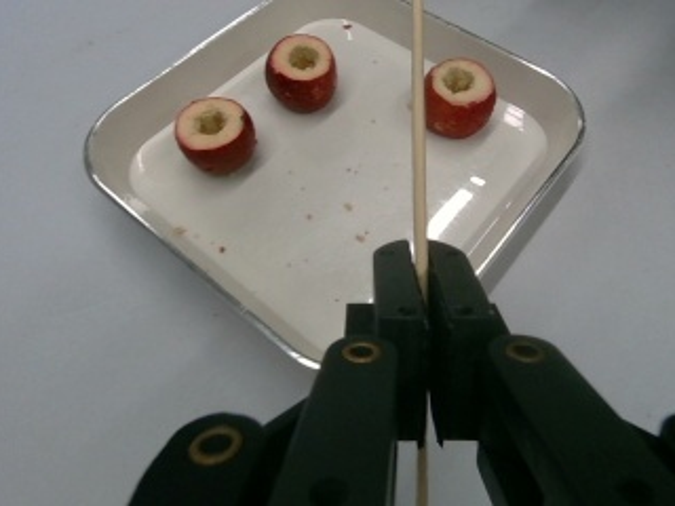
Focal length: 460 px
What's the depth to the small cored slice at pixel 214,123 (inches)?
7.0 inches or so.
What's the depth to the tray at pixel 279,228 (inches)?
6.7 inches or so.
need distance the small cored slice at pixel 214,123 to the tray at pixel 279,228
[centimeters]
Best guess: 5.0 centimeters.
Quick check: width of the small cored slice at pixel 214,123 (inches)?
Around 1.1 inches across.
